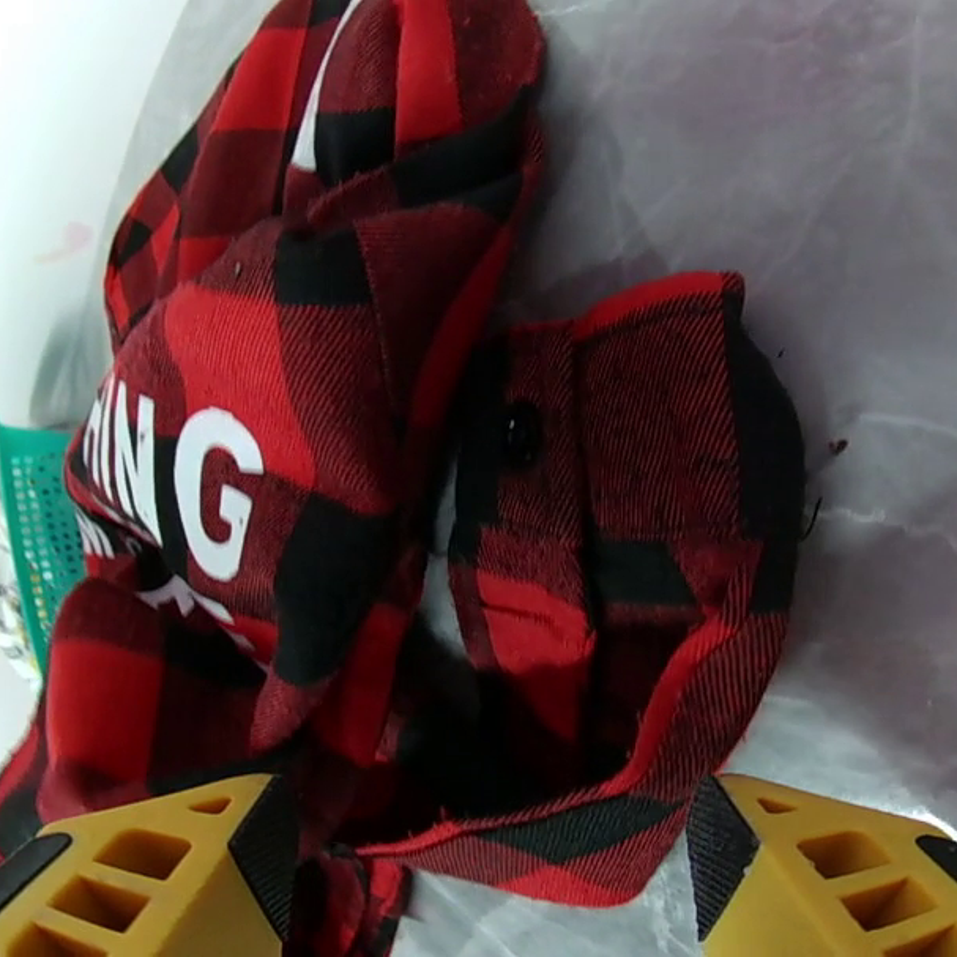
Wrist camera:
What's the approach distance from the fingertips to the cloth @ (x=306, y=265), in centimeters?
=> 4.5 centimeters from the fingertips.
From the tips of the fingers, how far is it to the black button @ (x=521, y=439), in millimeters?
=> Estimated at 66 millimeters.
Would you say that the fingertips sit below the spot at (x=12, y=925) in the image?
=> No.
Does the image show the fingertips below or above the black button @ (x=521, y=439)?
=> In the image, the fingertips are below the black button @ (x=521, y=439).
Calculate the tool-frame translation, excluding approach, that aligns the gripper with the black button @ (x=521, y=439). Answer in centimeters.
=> You'd move 0.3 centimeters to the right and 3.5 centimeters up.
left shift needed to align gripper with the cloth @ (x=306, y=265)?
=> yes
